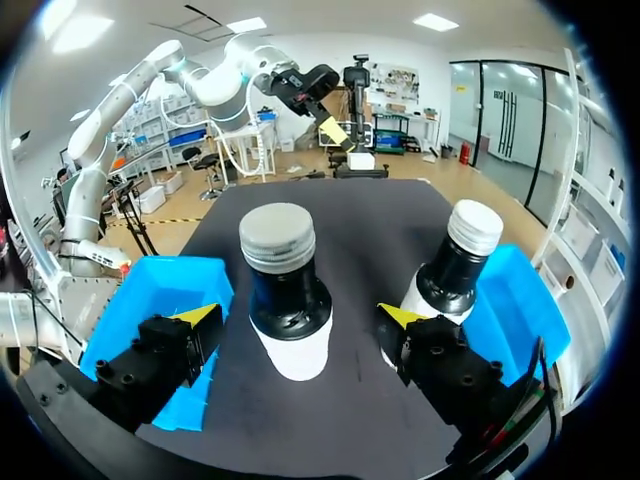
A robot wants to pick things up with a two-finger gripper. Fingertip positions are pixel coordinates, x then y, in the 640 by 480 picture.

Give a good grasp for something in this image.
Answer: [[231, 281], [334, 264]]

